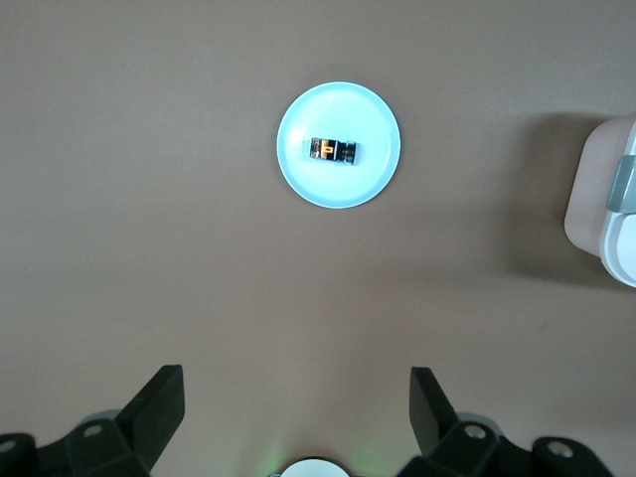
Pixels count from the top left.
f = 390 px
Input: Tell me how far into the scene the spot at pixel column 317, row 167 sits, measured from the camera. A rough figure will do.
Output: 60 centimetres.
Input: what's the real distance the spot at pixel column 21, row 401 to the spot at pixel column 317, row 167
A rough figure will do.
Output: 71 centimetres.
Input: From this vantage point, how far off is the spot at pixel column 309, row 186? A rough figure will do.
Output: 60 centimetres.
Input: Tell me the distance between the camera and the spot at pixel column 190, row 122. A rough figure will do.
Output: 60 centimetres.
